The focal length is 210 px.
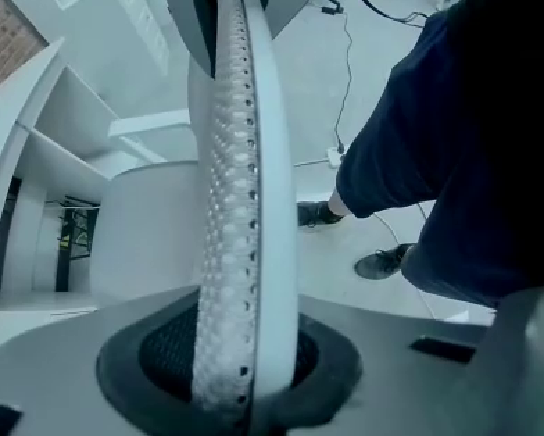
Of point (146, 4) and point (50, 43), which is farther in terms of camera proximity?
point (146, 4)

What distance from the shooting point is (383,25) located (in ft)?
3.940

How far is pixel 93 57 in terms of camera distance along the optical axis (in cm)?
74.9

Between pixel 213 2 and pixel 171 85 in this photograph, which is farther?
pixel 171 85

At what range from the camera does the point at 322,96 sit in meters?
1.038

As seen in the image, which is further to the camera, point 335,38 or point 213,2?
point 335,38

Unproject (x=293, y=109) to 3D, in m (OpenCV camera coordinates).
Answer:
(0.132, -0.560, 1.020)

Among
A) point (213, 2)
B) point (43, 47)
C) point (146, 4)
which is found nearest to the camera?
point (213, 2)

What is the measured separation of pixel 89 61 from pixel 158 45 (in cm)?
50.0

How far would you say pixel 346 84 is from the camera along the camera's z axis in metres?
1.058

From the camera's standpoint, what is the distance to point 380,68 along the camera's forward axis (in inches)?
42.86

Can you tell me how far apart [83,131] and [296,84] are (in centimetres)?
118.1

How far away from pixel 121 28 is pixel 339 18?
1580mm

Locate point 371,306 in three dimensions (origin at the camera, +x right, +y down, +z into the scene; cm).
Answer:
(39.5, 34.8, 81.6)

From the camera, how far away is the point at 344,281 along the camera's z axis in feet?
2.754

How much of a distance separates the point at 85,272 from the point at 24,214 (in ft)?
1.454

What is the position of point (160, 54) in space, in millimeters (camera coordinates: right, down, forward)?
(-713, -1111, 1015)

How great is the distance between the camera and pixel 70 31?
524 mm

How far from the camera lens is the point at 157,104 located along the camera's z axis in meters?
1.073

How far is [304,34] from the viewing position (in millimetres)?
1170

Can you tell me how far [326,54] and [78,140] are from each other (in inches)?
62.09

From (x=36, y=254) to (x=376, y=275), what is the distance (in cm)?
148.4

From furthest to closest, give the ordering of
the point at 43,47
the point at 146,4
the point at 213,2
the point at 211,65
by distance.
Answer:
1. the point at 146,4
2. the point at 43,47
3. the point at 211,65
4. the point at 213,2
